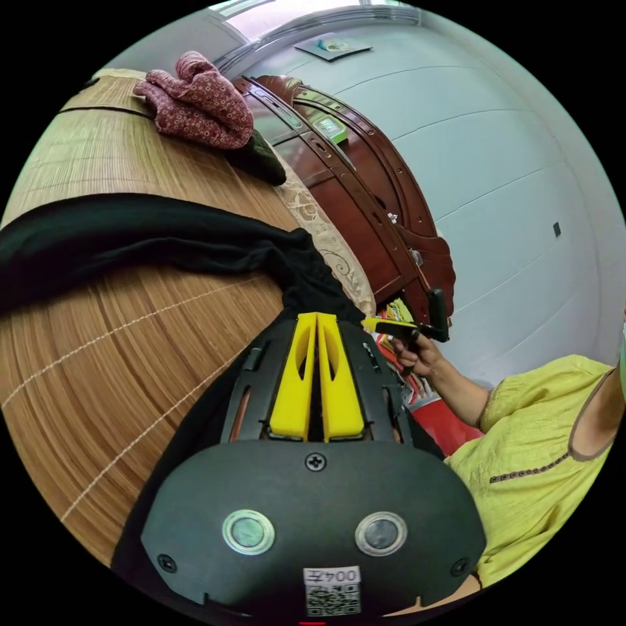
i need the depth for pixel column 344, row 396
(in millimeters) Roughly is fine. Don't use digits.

seventy-two millimetres

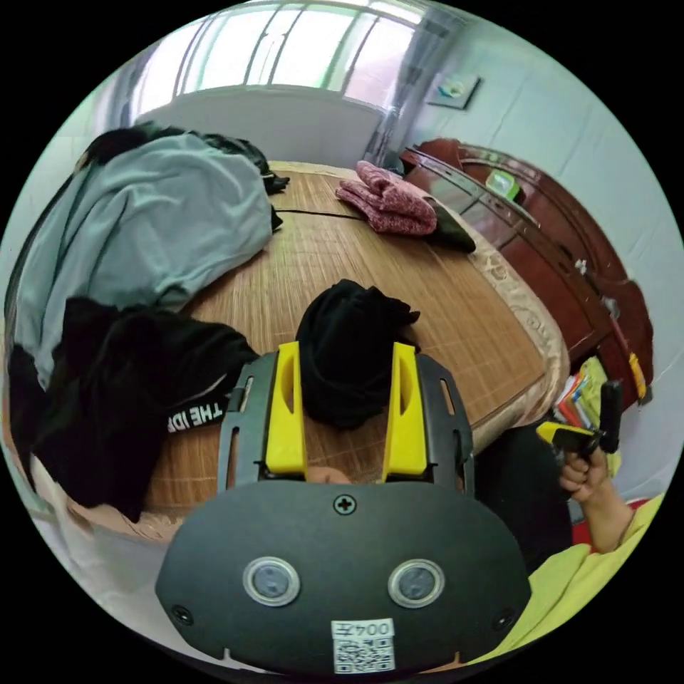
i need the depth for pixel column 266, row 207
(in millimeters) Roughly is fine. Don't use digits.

four hundred twenty-nine millimetres

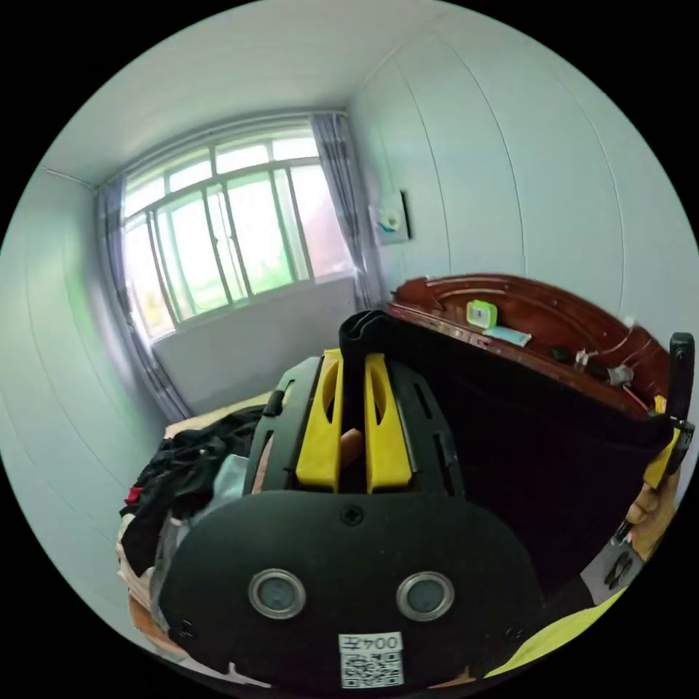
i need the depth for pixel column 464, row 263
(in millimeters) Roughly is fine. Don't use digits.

one thousand two hundred seventy-eight millimetres

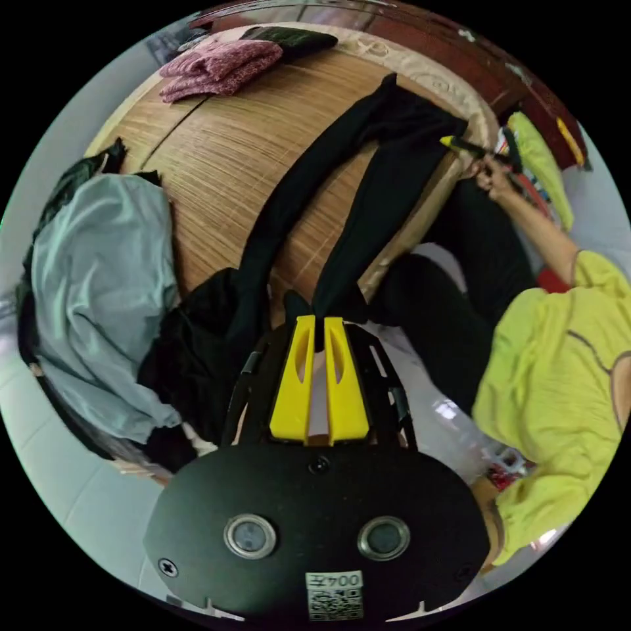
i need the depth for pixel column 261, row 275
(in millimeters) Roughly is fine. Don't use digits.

three hundred forty millimetres

